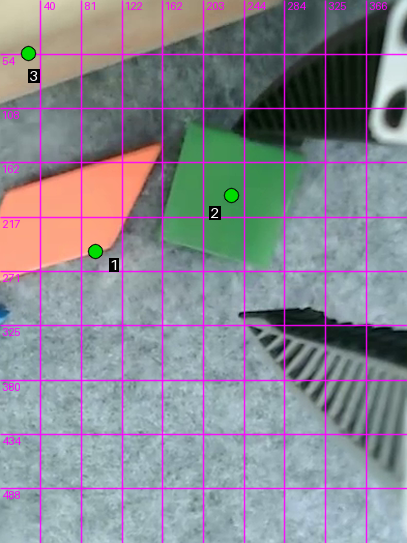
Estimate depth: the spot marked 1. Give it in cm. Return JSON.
{"estimate_cm": 14.3}
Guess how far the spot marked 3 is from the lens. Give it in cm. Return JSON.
{"estimate_cm": 12.6}
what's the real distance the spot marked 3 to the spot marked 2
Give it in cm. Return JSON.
{"estimate_cm": 6.8}
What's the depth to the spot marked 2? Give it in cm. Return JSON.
{"estimate_cm": 13.8}
